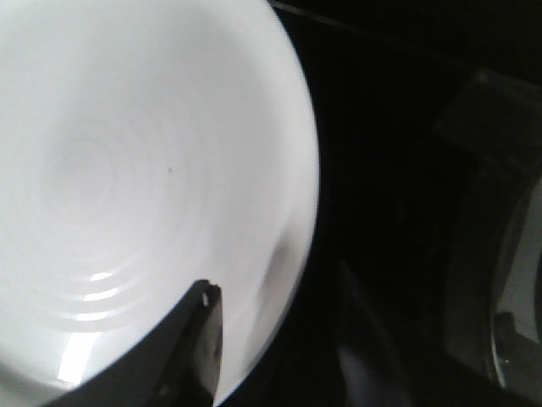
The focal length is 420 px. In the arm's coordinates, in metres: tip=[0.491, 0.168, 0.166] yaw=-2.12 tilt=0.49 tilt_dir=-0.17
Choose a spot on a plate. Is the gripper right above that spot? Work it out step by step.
Plate: at (127, 169)
Spot straight below the gripper: (286, 301)
Offset right in the image ~ -0.060 m
Offset up in the image ~ 0.046 m
Image right, in the arm's axes = (cos(yaw), sin(yaw)) = (cos(-2.12), sin(-2.12)) = (-0.522, -0.853)
Image up, in the arm's axes = (-sin(yaw), cos(yaw)) = (0.853, -0.522)
Move = offset right * image right + offset up * image up = -0.060 * (-0.522, -0.853) + 0.046 * (0.853, -0.522) = (0.071, 0.027) m
Goal = tip + move = (0.491, 0.168) + (0.071, 0.027) = (0.562, 0.195) m
Distance to move = sqrt(0.071**2 + 0.027**2) = 0.076 m
Lined up (within 0.02 m)? 0.076 >= 0.02, so no
